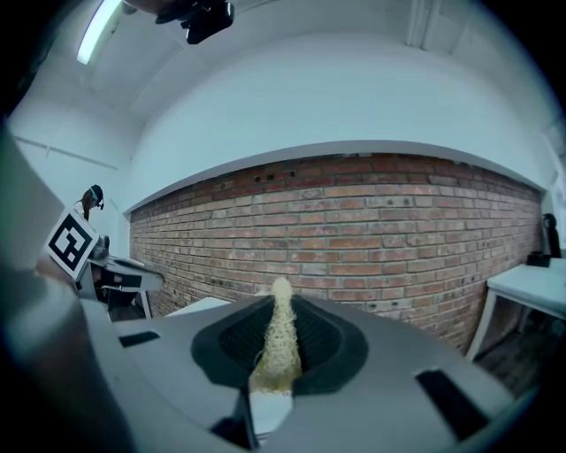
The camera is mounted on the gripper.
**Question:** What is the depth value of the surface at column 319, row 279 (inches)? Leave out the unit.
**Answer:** 22.2

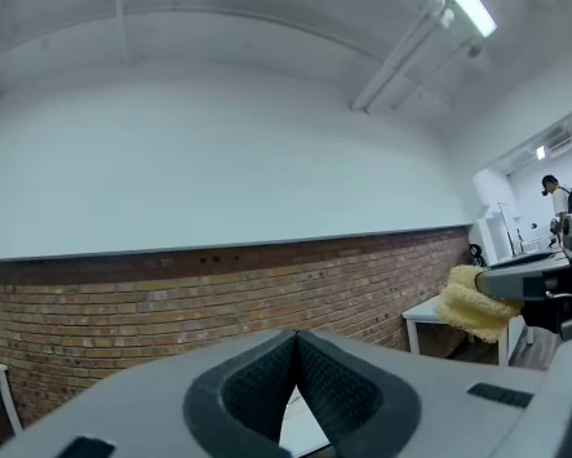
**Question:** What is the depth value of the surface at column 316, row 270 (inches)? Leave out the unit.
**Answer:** 49.2

